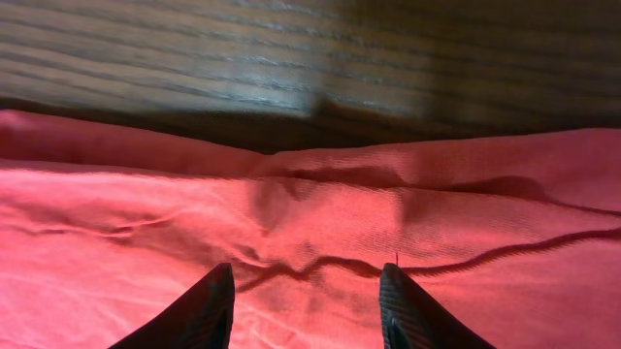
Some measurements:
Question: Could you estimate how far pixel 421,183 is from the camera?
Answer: 10.2 cm

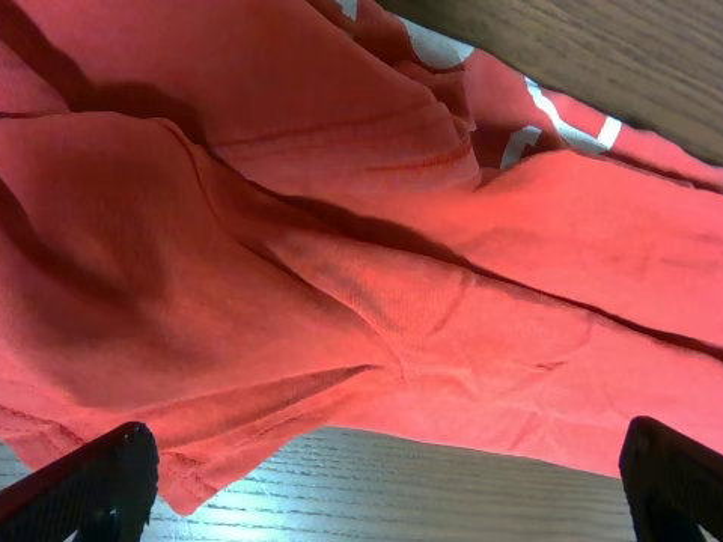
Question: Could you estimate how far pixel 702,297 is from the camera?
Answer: 23.9 cm

